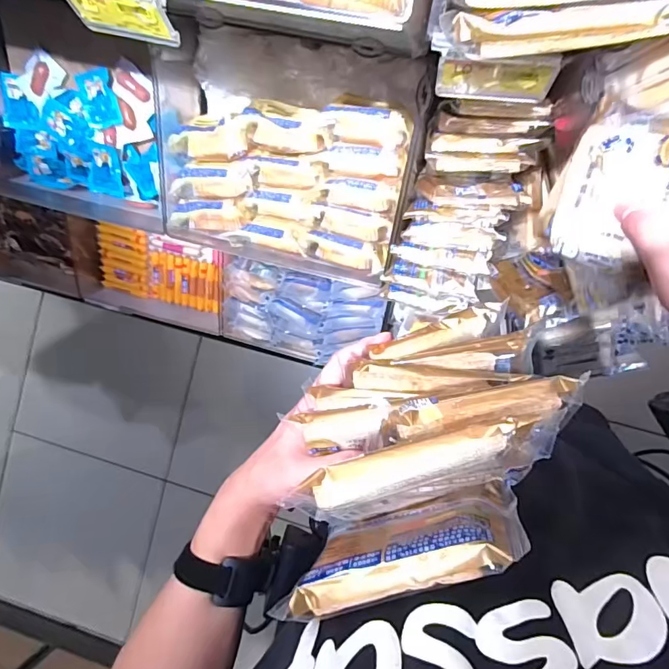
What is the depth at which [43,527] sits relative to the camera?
1561 millimetres

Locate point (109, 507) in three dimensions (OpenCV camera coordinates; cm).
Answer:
(-76.0, 58.8, 158.1)

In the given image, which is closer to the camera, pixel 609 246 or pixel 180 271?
pixel 609 246

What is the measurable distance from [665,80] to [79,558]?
1.905 m

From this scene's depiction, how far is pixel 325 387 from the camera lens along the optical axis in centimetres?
34.2

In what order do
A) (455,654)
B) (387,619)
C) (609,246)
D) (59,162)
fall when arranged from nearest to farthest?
(455,654)
(387,619)
(609,246)
(59,162)

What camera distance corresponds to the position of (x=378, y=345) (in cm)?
35.8

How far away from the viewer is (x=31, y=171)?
2.267 ft

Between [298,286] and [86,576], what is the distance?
1405 millimetres

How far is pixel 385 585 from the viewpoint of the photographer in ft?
0.789

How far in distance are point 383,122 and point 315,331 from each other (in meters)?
0.395

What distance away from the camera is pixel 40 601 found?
1.533 m

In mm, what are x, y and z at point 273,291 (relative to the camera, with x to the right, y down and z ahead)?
(-106, -75, 818)

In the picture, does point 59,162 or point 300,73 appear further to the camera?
point 59,162

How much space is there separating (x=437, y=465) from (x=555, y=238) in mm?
266

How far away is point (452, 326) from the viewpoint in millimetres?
364

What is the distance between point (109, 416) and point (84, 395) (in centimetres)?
10.7

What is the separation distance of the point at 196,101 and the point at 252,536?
1.775 ft

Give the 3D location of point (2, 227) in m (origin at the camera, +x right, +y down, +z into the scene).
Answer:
(-0.624, -0.200, 0.895)

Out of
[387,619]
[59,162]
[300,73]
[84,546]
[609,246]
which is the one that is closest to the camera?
[387,619]

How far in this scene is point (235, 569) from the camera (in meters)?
0.350

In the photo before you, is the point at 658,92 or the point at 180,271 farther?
the point at 180,271

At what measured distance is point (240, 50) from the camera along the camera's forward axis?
21.97 inches
